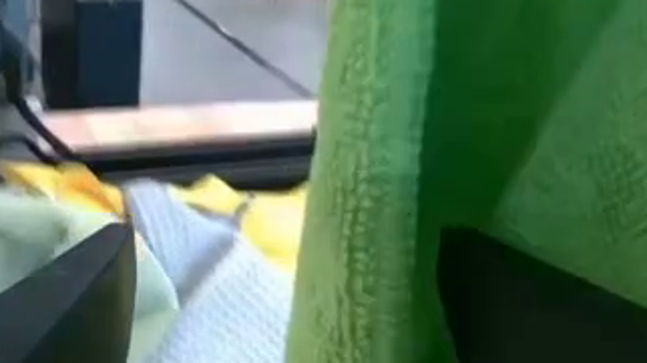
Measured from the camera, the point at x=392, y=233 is 8 cm away.
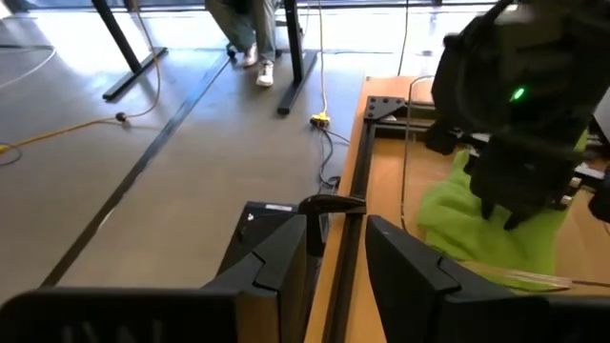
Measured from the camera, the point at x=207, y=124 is 184 cm away.
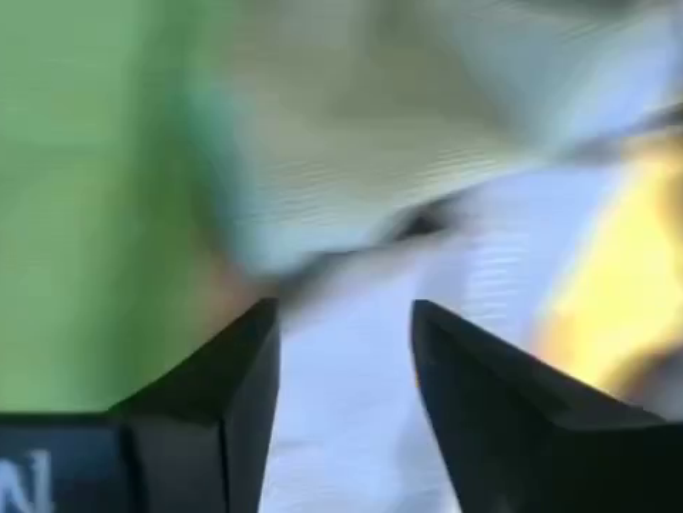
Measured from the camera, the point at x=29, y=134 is 12 cm away.
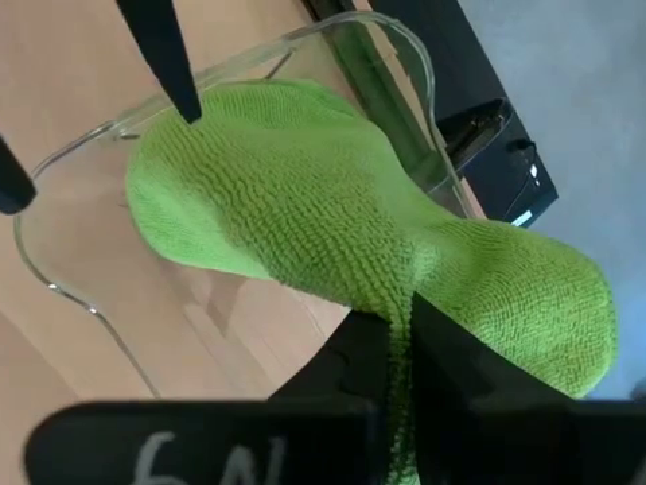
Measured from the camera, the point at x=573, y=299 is 14 cm away.
